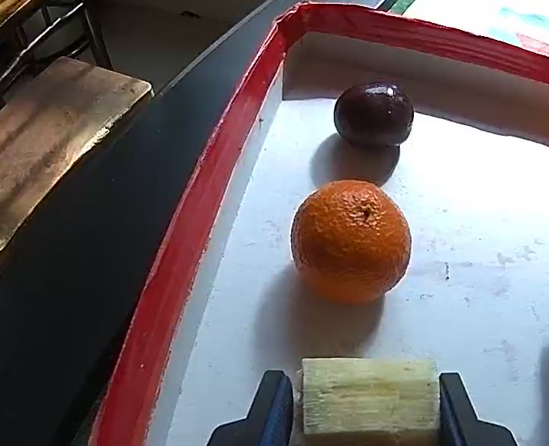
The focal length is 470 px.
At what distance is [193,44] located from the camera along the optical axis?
5.102ft

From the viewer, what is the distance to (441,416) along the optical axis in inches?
3.88

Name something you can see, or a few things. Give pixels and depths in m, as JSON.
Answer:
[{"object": "red-rimmed tray", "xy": [183, 265], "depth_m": 0.141}]

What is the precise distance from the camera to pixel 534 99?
19.2 centimetres

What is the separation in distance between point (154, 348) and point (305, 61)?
14.4 cm

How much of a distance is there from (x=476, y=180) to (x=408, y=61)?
0.217 ft

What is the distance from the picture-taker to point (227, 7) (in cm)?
152.4

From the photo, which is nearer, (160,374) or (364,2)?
(160,374)

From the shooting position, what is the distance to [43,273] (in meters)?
0.17

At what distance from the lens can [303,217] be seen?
13.6cm

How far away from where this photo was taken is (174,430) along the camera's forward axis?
131 mm

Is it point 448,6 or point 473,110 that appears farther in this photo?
point 448,6

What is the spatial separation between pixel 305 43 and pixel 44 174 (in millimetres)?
516

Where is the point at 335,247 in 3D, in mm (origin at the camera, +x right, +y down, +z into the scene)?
(17, 7, 129)

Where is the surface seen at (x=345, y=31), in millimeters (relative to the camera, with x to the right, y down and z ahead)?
(30, -88, 202)

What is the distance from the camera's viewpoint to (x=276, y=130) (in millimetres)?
195

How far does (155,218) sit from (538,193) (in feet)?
0.51

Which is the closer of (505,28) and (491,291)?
(491,291)
